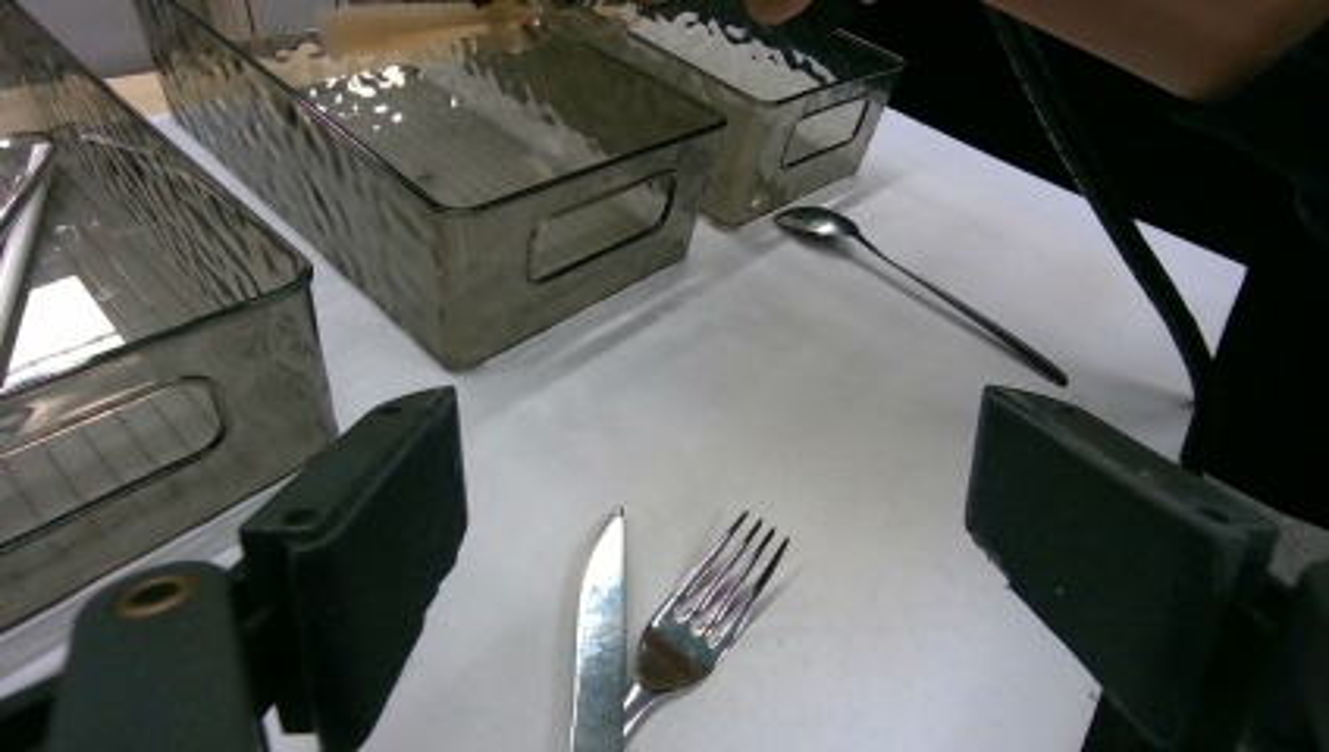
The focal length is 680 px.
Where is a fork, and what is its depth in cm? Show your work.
Pixel: (700, 621)
Endpoints: (662, 604), (727, 654)
Span in the image = sqrt((727 - 662)^2 + (654 - 604)^2) = 82 px
Real span ≈ 2.5 cm
Distance = focal length * real span / span in the image = 680 * 2.5 / 82 = 20.7 cm
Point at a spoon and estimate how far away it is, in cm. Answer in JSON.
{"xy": [819, 224], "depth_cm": 39.8}
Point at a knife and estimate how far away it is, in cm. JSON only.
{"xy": [603, 603], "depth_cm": 21.4}
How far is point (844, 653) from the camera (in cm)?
21.9
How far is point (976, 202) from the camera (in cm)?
47.8
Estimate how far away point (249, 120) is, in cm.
29.5
